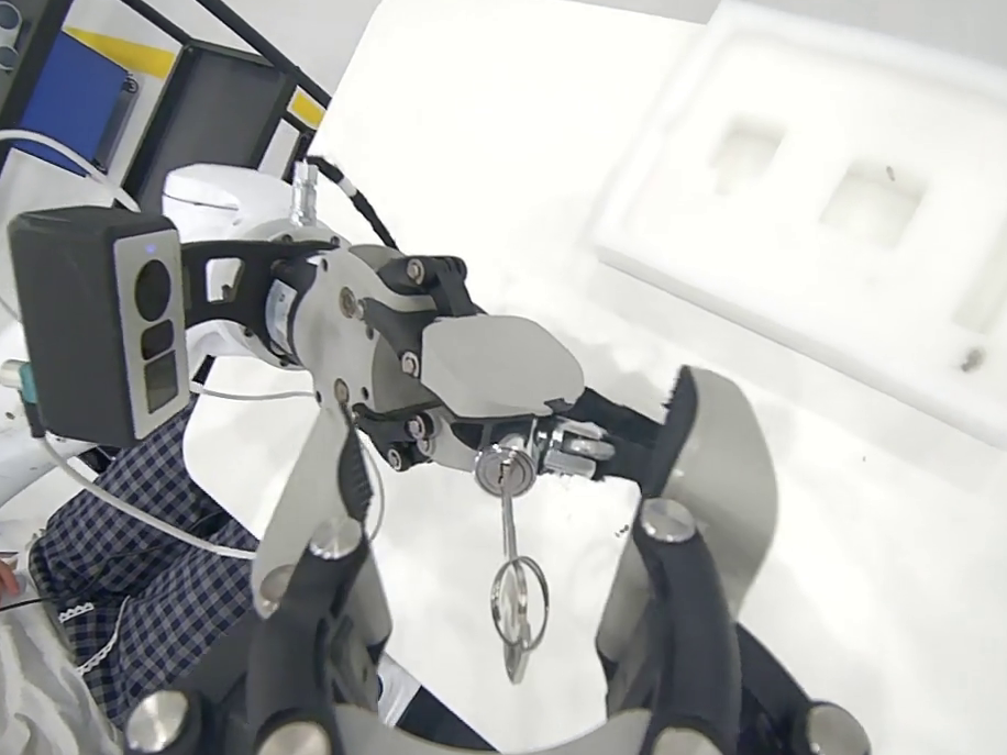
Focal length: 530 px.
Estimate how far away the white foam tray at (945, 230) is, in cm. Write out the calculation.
True size ~ 21.1 cm
Opposite edges: (816, 357), (956, 57)
Apparent size = sqrt((956 - 816)**2 + (357 - 57)**2) = 331 px
Depth = focal length * true size / apparent size = 530 * 21.1 / 331 = 33.8 cm
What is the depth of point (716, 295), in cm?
36.8
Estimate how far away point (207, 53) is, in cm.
102.2
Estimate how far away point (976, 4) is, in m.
0.85
